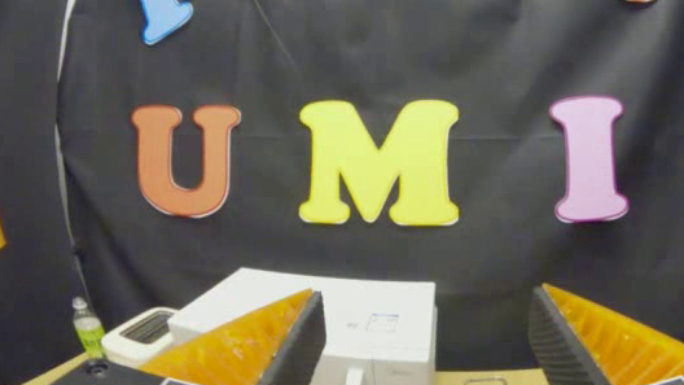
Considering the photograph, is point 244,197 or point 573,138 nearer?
point 573,138

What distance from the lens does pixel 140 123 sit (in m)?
0.902

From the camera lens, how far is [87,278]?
894mm

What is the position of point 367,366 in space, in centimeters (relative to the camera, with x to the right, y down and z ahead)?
(2.4, 27.2, 52.3)

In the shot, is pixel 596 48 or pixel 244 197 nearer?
pixel 596 48

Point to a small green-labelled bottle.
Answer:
[87, 327]

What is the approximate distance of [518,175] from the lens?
80.9 cm

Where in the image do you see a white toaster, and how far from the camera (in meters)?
(147, 328), 0.786 meters

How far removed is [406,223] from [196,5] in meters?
0.785

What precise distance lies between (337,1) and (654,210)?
91.7 cm

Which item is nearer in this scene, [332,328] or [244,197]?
[332,328]

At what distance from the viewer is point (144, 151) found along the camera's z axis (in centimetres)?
90.9

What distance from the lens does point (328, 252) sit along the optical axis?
93.9 centimetres

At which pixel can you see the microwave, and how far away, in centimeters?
[373,364], 52.1 centimeters

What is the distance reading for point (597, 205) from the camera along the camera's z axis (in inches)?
30.40

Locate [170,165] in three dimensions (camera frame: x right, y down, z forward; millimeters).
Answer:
(-412, -60, 925)

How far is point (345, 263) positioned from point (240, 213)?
0.273m

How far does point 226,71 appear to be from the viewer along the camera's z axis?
916 millimetres

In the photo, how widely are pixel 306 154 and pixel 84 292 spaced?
70.3 centimetres

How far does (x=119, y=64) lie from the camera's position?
2.880 ft
